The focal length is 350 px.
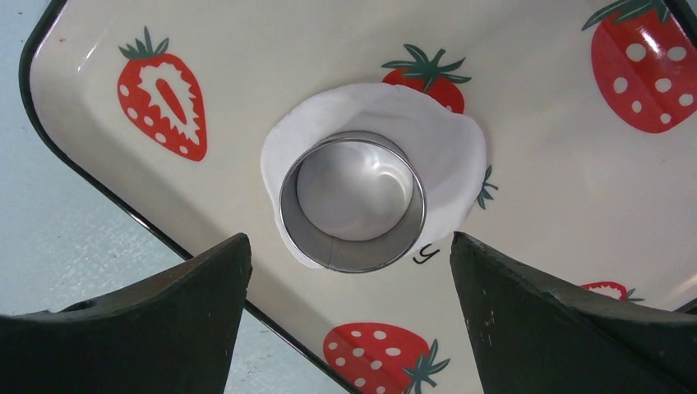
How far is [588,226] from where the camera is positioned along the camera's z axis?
20.3cm

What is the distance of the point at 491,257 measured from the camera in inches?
4.14

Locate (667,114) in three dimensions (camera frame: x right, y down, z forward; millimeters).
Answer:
(163, -43, 180)

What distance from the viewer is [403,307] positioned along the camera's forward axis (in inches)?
9.01

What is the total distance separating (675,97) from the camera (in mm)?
177

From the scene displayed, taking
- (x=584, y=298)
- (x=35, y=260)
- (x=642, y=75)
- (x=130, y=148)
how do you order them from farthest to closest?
(x=35, y=260) → (x=130, y=148) → (x=642, y=75) → (x=584, y=298)

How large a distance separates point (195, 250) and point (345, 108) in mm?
131

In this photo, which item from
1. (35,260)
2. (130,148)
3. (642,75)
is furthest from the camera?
(35,260)

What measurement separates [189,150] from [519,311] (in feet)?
0.611

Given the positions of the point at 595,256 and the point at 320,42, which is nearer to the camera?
the point at 320,42

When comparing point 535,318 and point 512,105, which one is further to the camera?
point 512,105

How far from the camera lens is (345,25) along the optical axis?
175mm

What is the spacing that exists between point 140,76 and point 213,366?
168 mm

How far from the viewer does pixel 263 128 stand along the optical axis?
0.195m

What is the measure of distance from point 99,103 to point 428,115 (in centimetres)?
18.2

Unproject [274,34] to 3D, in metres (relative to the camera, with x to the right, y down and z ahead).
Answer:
(-0.039, -0.084, 0.179)

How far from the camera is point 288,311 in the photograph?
23.5 centimetres

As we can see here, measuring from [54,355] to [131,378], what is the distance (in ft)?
0.061

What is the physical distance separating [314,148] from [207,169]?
2.62 inches

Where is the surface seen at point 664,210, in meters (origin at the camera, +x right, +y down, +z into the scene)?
(0.177, 0.007, 0.197)

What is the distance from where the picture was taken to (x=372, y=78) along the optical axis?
7.21 inches

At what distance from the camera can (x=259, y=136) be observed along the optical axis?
0.197 m

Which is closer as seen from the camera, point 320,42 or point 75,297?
point 320,42
